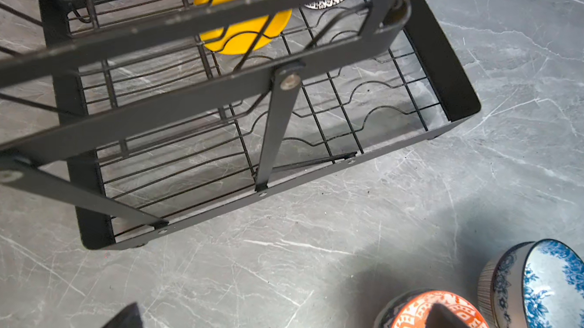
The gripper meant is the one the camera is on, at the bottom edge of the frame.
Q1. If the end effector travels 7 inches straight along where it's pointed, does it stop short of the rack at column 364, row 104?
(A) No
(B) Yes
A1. (B)

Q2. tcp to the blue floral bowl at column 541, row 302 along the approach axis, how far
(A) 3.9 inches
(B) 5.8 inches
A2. (B)

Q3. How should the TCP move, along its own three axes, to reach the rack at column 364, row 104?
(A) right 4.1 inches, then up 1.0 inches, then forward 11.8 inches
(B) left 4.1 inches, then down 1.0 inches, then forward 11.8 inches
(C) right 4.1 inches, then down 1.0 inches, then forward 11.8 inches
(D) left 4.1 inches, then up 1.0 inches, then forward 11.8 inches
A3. (C)

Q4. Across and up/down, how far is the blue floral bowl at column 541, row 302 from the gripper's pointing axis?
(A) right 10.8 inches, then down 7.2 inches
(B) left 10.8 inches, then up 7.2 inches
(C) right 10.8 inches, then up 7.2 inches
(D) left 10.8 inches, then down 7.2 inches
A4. (A)

